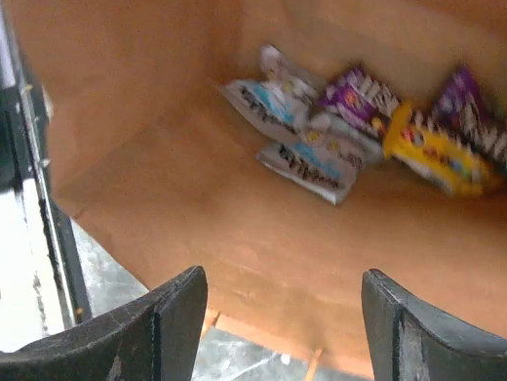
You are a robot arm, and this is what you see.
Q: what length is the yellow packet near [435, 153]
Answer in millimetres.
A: Probably 109 millimetres.
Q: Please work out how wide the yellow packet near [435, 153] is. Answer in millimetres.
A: Best guess: 45 millimetres.
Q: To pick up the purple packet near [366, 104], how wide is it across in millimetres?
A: It's about 62 millimetres across.
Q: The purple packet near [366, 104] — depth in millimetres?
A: Looks like 371 millimetres.
